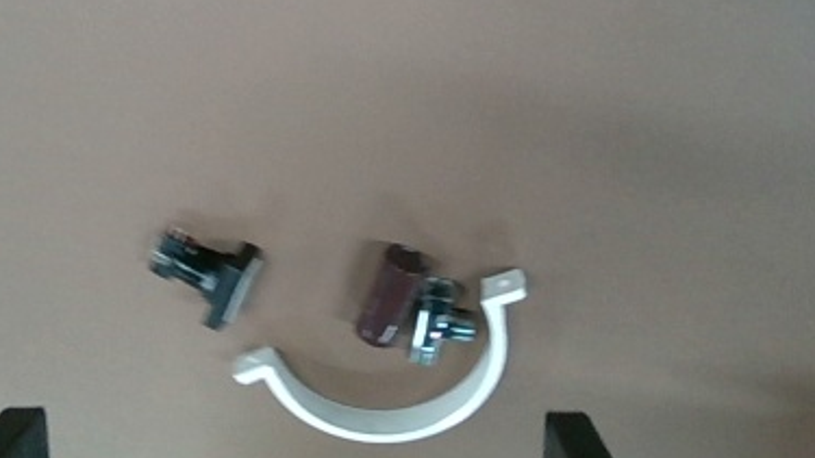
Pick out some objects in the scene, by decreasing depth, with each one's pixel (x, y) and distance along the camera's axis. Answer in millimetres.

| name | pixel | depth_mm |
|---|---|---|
| white curved plastic handle | [266, 365] | 556 |
| black metal clamp | [224, 281] | 522 |
| brown cylindrical knob | [398, 283] | 516 |

